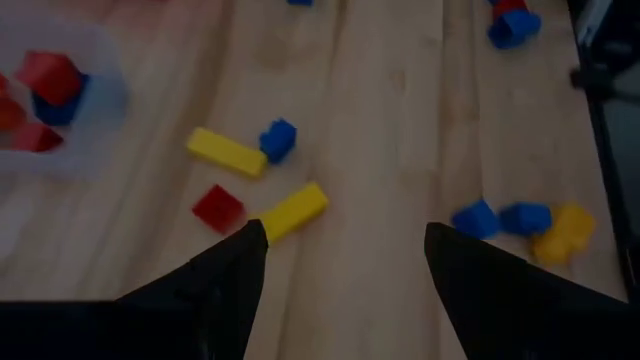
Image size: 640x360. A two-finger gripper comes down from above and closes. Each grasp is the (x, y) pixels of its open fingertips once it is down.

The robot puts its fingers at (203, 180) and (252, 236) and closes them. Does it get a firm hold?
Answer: Yes

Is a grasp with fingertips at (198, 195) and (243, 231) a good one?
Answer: Yes

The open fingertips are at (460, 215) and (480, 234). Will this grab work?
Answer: No

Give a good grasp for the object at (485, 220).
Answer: [[468, 190], [475, 262]]

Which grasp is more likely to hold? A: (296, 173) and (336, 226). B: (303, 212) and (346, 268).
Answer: A

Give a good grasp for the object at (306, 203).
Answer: [[280, 192], [309, 234]]

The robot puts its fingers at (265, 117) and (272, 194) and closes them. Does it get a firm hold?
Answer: Yes

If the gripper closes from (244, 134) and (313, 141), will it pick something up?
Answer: Yes

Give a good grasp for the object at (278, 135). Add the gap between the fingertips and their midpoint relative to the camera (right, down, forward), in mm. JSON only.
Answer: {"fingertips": [[197, 127], [276, 172]], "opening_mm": 90, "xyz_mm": [-83, -32, 313]}

